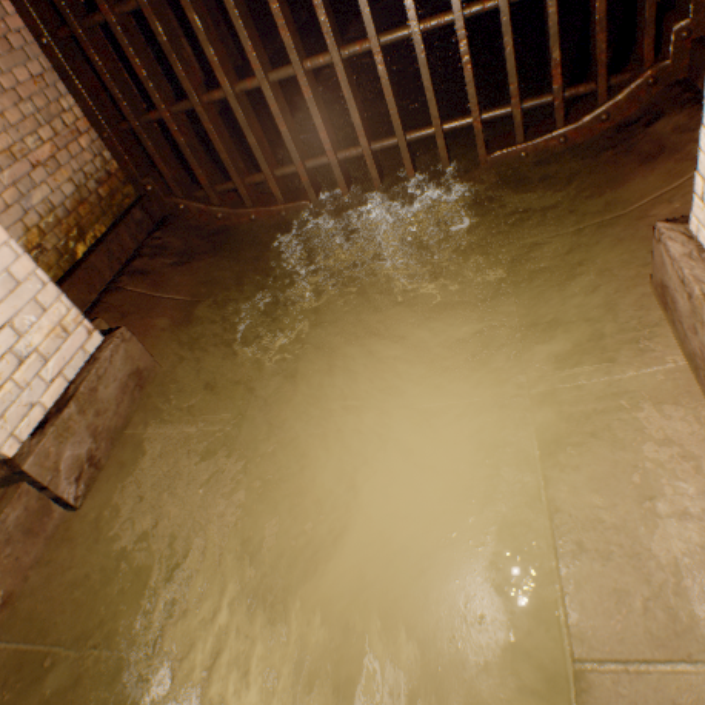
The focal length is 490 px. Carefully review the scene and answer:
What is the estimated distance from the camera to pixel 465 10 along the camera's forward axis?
3.28 meters

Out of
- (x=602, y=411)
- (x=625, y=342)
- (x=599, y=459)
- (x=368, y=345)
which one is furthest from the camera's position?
(x=368, y=345)

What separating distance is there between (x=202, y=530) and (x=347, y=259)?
7.54ft

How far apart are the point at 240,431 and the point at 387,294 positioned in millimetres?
1345

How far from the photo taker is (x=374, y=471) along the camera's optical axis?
2.44m

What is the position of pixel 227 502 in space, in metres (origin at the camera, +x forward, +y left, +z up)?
(2.63, 0.64, -0.78)

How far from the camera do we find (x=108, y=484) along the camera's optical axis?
9.08 ft

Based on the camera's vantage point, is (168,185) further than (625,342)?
Yes

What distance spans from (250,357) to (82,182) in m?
2.16

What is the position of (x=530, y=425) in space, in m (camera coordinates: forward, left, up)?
(2.31, -0.85, -0.34)

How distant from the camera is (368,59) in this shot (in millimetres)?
8188

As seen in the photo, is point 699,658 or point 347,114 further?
point 347,114

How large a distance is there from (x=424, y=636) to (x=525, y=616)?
15.0 inches

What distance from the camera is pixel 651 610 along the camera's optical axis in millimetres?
1528

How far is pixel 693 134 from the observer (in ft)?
9.24

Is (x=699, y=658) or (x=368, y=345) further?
(x=368, y=345)

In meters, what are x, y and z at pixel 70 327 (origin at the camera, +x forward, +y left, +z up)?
(2.90, 1.60, 0.15)

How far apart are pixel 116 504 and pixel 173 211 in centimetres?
292

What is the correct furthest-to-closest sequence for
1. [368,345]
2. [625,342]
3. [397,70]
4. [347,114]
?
[397,70] > [347,114] > [368,345] > [625,342]

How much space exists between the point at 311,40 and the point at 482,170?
706 cm

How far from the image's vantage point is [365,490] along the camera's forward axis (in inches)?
93.8

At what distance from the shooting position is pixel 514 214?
339cm

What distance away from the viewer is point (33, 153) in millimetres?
3632
